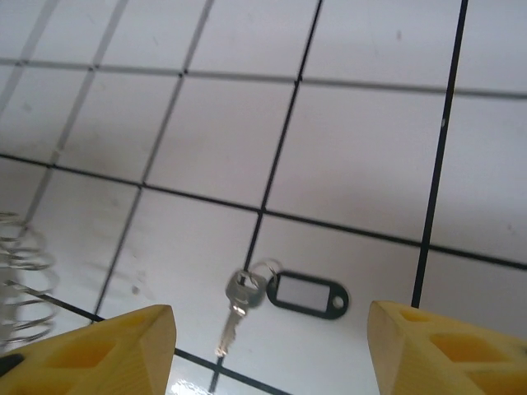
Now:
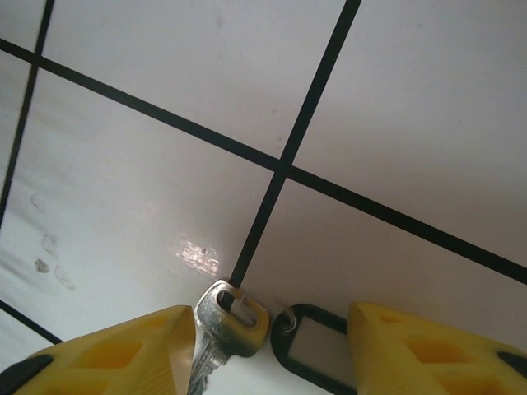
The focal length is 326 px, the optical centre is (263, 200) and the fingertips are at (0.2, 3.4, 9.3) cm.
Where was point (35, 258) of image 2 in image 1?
[131, 286]
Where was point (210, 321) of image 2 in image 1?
[233, 294]
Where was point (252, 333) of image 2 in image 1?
[257, 294]
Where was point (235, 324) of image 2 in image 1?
[248, 291]
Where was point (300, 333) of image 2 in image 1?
[281, 285]
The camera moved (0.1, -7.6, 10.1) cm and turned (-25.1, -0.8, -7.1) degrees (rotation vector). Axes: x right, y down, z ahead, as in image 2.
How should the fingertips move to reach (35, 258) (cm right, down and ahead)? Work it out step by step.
In image 1: (131, 286)
Lens distortion: small
With the camera's turn undone = (131, 286) rotated by (25.1, 0.8, 7.1) degrees = (137, 124)
Shift in y = 124 - 258 = -134 px
Pixels from centre = 124 - 200 = -76 px
Depth = (focal length * move down - pixels from centre * move ahead) / shift = (326 * (-7.6) - (-76) * 10.1) / (-134) = (-2477.6 - (-767.6)) / (-134) = -1710 / (-134) = 12.8 cm
Right of the camera = (x - centre x) * depth / focal length = (35 - 263) * 12.8 / 326 = -9.0 cm
Down from the camera = (y - centre y) * depth / focal length = (258 - 200) * 12.8 / 326 = 2.3 cm
Offset = (right, down, depth) - fingertips = (-9.0, 2.3, 12.8) - (0.2, 3.4, 9.3) = (-9.2, -1.1, 3.5) cm
Between the fingers? no
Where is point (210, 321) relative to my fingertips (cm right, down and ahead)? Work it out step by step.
In image 1: (233, 294)
Lens distortion: small
With the camera's turn undone = (233, 294) rotated by (25.1, 0.8, 7.1) degrees = (236, 145)
Shift in y = 145 - 321 = -176 px
Pixels from centre = 145 - 200 = -55 px
Depth = (focal length * move down - pixels from centre * move ahead) / shift = (326 * (-7.6) - (-55) * 10.1) / (-176) = (-2477.6 - (-555.5)) / (-176) = -1922.1 / (-176) = 10.9 cm
Right of the camera = (x - centre x) * depth / focal length = (210 - 263) * 10.9 / 326 = -1.8 cm
Down from the camera = (y - centre y) * depth / focal length = (321 - 200) * 10.9 / 326 = 4.0 cm
Offset = (right, down, depth) - fingertips = (-1.8, 4.0, 10.9) - (0.2, 3.4, 9.3) = (-2.0, 0.6, 1.6) cm
Between the fingers? maybe
